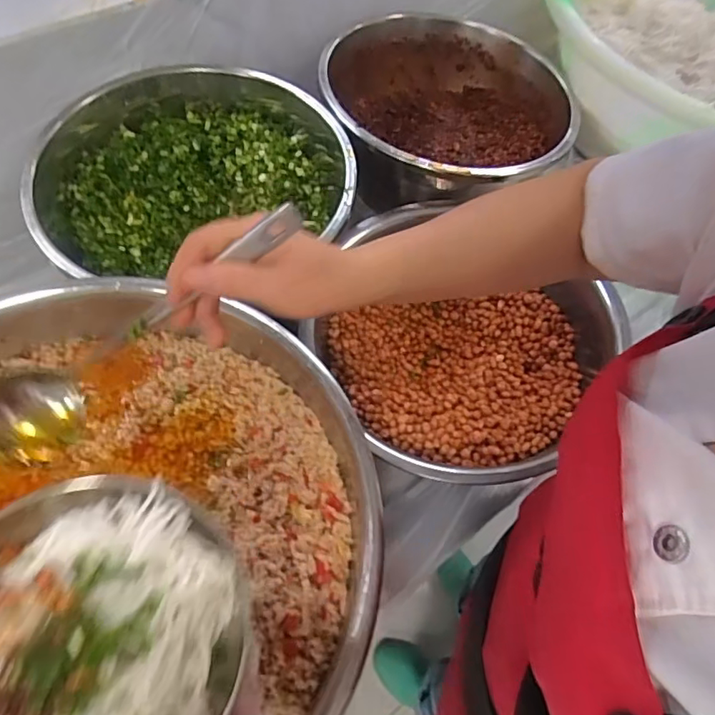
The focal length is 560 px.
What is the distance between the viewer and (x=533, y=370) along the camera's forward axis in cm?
66.3

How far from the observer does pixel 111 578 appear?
290mm

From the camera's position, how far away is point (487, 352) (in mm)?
673

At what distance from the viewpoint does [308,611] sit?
16.48 inches

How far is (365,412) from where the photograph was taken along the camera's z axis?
605 millimetres

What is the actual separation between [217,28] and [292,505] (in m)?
0.601

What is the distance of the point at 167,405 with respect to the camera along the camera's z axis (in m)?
0.530

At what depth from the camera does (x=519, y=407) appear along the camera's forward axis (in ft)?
2.035

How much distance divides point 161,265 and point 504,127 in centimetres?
54.0

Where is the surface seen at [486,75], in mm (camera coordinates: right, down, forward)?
(207, -449, 866)

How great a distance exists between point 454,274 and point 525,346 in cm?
33.8

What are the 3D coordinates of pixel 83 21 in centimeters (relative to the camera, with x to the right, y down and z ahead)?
(-29.7, -36.6, 59.9)

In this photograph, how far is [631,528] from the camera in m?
0.232

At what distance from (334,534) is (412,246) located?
247mm

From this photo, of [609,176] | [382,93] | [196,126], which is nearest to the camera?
[609,176]

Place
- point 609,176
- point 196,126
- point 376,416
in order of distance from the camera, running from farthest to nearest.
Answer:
point 196,126 → point 376,416 → point 609,176

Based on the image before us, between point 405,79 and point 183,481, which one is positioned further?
point 405,79

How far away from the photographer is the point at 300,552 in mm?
452

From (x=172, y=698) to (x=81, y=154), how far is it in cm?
62.8

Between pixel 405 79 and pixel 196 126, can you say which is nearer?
pixel 196 126

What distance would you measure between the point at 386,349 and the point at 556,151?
13.09 inches

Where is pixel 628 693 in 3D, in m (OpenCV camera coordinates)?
(0.100, 0.123, 0.206)

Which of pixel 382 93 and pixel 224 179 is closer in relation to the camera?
pixel 224 179
